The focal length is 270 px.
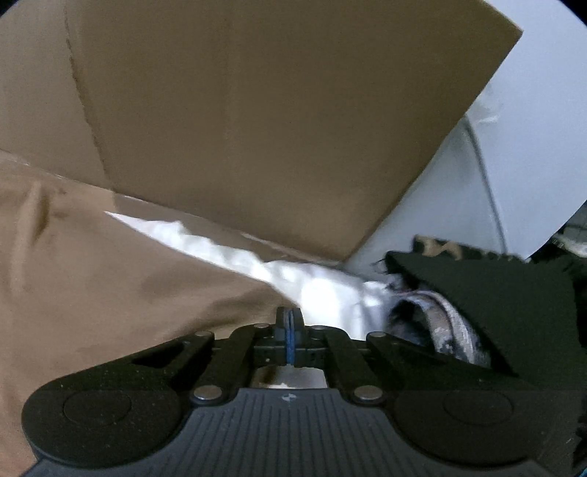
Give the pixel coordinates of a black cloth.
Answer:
[495, 304]

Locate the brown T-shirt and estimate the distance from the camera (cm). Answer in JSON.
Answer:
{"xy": [110, 275], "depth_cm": 13.5}

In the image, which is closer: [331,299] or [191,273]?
[191,273]

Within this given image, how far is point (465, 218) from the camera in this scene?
0.170 m

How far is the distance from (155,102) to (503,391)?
0.618 ft

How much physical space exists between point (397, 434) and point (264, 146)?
0.132 meters

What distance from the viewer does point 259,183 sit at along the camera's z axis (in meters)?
0.155

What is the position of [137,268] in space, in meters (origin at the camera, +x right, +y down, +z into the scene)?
(-0.092, 0.013, 0.142)

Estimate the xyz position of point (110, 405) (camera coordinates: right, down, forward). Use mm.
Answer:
(-42, 36, 44)

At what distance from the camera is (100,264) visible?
0.136 meters

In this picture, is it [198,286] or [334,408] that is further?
[198,286]

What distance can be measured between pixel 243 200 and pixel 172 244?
5.3cm

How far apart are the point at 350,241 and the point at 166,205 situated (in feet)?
0.457

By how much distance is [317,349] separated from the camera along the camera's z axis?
0.090 metres

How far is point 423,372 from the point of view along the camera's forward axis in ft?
0.203

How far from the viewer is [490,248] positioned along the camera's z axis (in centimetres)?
18.1

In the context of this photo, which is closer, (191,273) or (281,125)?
(281,125)

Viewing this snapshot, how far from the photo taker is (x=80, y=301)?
120mm

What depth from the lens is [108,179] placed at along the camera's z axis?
0.594 feet
